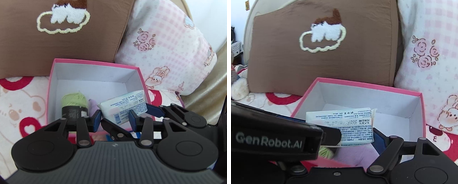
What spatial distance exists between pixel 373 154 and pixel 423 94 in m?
0.197

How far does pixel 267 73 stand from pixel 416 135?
0.535 metres

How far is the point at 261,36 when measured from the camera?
44.9 cm

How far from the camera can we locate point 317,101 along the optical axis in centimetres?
39.0

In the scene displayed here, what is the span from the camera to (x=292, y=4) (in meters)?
0.404

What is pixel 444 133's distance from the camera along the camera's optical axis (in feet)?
1.017

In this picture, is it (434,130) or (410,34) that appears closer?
(410,34)

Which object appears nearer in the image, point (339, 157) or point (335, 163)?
point (335, 163)

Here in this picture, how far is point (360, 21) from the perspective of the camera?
0.287 meters

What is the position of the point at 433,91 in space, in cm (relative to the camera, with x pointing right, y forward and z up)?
(22.9, 28.7, 0.4)

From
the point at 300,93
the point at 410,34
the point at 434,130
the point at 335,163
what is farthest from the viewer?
the point at 300,93

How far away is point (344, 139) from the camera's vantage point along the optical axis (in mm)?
125

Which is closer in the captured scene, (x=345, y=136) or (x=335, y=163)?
(x=345, y=136)

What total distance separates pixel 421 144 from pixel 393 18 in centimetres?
30.0

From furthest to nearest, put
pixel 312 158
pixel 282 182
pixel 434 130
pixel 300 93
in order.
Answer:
pixel 300 93
pixel 434 130
pixel 312 158
pixel 282 182

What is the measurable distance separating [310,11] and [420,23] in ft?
1.056

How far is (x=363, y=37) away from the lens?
0.299 meters

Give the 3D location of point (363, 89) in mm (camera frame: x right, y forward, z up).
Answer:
(51, 346, 6)

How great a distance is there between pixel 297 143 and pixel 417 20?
1.078 feet

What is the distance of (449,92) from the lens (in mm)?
265

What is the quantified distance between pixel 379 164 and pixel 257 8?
2.857 feet

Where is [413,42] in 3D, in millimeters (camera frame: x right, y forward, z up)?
(166, 276, 121)

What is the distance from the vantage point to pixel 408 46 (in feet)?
0.964
